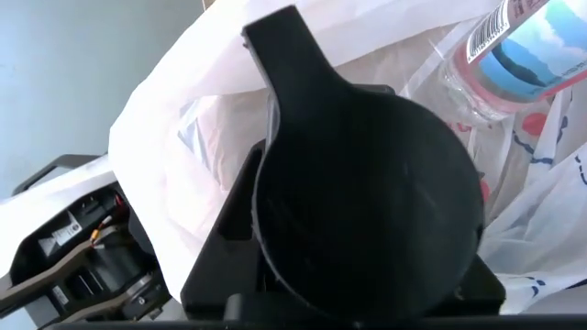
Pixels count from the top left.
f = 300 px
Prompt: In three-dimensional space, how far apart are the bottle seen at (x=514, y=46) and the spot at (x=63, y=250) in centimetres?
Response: 88.8

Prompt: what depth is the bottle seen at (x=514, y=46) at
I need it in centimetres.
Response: 14.9

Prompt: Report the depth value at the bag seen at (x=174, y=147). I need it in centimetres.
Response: 20.4

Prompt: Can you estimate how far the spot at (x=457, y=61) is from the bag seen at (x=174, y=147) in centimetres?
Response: 20.0

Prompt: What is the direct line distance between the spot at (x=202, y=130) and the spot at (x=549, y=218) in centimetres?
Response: 21.0

